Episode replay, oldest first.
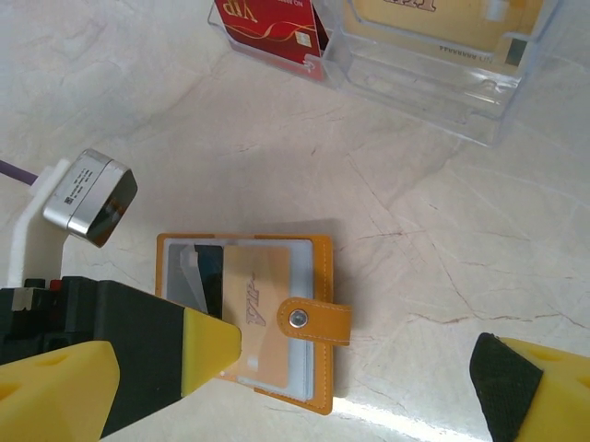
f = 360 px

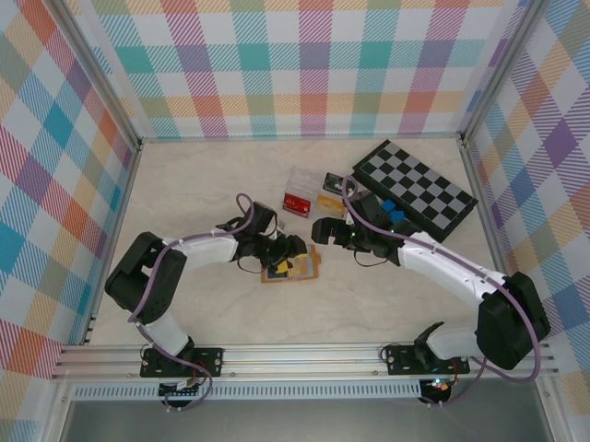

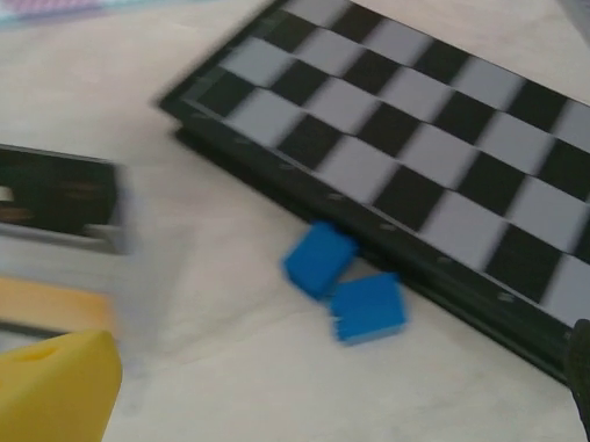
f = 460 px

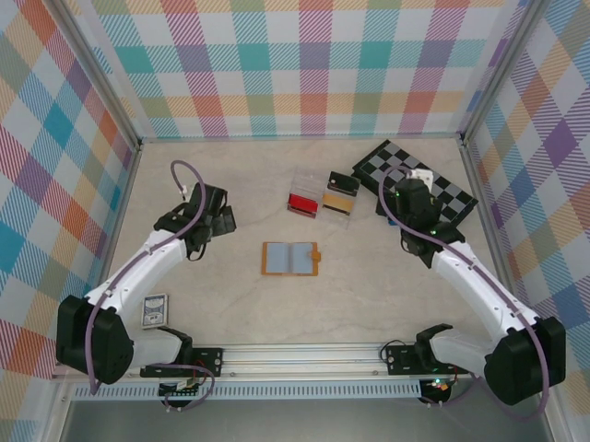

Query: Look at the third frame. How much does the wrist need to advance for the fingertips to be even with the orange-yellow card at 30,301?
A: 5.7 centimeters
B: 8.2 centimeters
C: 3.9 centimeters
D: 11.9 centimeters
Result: D
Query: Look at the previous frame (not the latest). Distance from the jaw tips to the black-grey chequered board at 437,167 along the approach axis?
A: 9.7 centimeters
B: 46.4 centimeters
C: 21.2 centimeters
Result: C
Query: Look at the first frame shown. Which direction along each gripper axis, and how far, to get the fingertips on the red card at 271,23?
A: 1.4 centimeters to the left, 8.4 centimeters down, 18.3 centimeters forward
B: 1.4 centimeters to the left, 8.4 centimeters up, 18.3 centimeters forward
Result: B
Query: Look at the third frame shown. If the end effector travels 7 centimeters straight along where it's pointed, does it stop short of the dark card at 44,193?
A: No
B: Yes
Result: B
